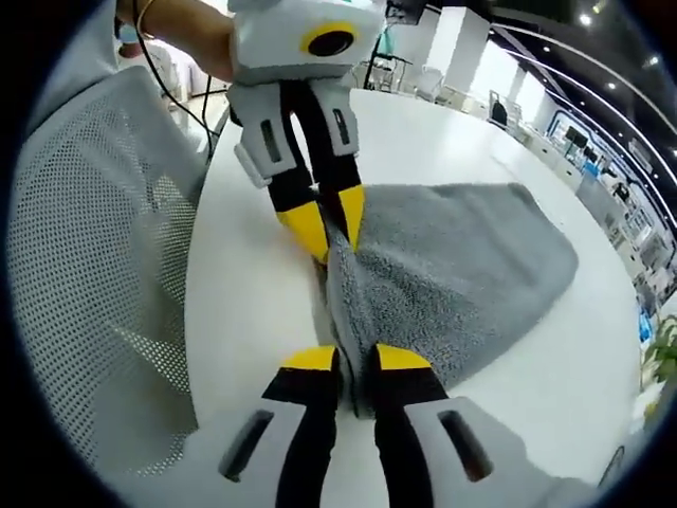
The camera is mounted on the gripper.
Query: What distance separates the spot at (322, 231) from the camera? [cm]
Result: 14.0
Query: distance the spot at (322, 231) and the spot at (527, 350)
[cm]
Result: 19.5
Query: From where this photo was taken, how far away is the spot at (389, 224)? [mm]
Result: 184
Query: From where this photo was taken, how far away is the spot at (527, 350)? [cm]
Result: 13.0
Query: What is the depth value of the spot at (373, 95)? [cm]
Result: 56.6
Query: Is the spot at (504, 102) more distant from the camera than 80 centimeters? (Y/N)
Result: Y.
